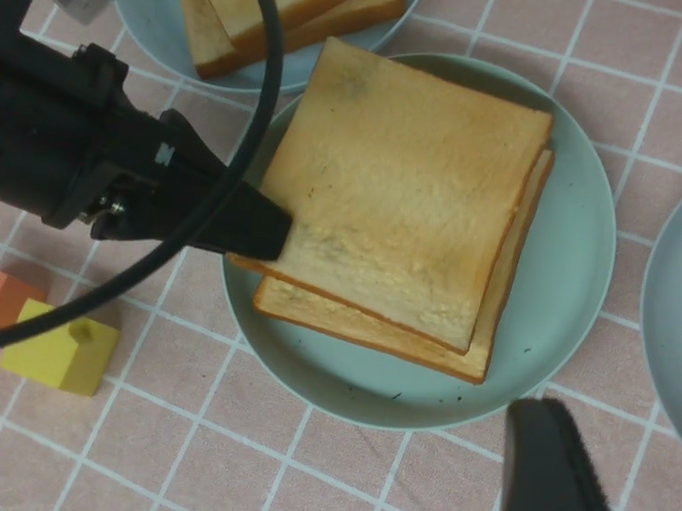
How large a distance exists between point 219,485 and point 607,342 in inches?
7.66

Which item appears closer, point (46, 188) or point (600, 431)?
point (46, 188)

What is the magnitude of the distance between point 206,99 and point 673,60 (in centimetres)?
24.6

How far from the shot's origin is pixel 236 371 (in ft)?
1.35

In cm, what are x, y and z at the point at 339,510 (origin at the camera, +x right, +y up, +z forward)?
(-0.1, -11.8, 38.1)

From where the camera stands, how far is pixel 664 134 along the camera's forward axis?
1.315ft

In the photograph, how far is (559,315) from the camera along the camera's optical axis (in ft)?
1.25

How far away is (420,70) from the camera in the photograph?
1.391ft

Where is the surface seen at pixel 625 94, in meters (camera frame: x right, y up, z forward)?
(0.142, 0.081, 0.412)

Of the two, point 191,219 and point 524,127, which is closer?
point 191,219

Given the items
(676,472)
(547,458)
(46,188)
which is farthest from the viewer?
(676,472)

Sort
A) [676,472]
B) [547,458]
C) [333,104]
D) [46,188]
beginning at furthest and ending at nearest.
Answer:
1. [333,104]
2. [676,472]
3. [46,188]
4. [547,458]

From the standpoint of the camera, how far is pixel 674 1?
16.58 inches

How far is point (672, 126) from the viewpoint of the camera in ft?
1.31

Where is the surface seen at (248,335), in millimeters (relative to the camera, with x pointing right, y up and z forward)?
(-44, -38, 395)

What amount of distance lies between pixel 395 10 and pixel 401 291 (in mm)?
162

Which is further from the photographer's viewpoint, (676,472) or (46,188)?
(676,472)

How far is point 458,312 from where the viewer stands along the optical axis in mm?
357

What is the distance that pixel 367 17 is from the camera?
43.7 cm

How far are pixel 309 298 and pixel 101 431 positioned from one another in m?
0.13

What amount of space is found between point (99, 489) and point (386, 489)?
0.14 m

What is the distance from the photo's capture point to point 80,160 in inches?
11.84

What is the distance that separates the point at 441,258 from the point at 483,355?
0.158 feet
